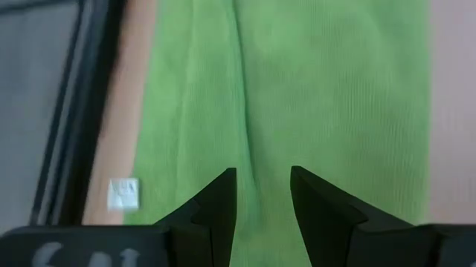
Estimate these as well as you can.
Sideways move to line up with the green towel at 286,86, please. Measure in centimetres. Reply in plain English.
The arm's lateral step to align the jaws with the green towel at 286,86 is 2.0 cm right.
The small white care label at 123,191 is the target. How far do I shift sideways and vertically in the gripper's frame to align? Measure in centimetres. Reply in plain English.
To center the small white care label at 123,191 on the tool axis, the gripper moves 10.1 cm left and 4.9 cm down.
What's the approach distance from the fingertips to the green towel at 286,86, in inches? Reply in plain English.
Along where the gripper points, the separation between its tips and the green towel at 286,86 is 2.5 in.
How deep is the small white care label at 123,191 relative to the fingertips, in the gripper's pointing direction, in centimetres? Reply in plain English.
The fingertips would draw level with the small white care label at 123,191 after a forward move of 6.3 cm.
